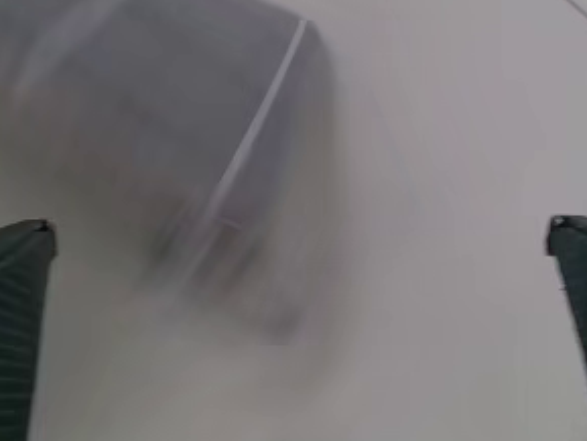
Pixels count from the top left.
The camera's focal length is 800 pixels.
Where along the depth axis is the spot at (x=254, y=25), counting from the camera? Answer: The camera is 23.2 centimetres from the spot at (x=254, y=25).
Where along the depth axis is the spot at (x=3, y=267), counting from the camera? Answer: The camera is 8.1 centimetres from the spot at (x=3, y=267).
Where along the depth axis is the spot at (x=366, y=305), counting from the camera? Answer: The camera is 19.8 centimetres from the spot at (x=366, y=305).
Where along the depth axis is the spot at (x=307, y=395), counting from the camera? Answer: The camera is 18.5 centimetres from the spot at (x=307, y=395).
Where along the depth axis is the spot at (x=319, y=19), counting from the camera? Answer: The camera is 24.6 centimetres from the spot at (x=319, y=19).
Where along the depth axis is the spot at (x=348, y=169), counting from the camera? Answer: The camera is 21.9 centimetres from the spot at (x=348, y=169).
